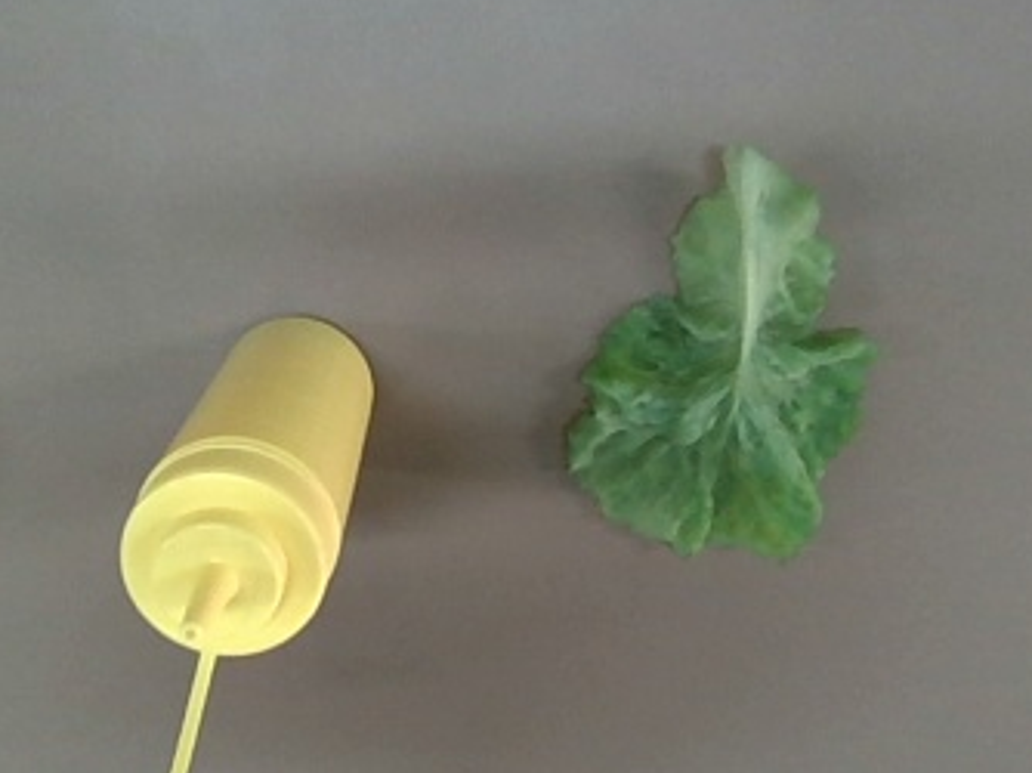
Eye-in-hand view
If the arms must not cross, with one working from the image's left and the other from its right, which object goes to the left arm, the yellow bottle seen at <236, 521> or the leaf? The yellow bottle
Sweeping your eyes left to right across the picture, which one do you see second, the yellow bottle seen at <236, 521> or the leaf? The leaf
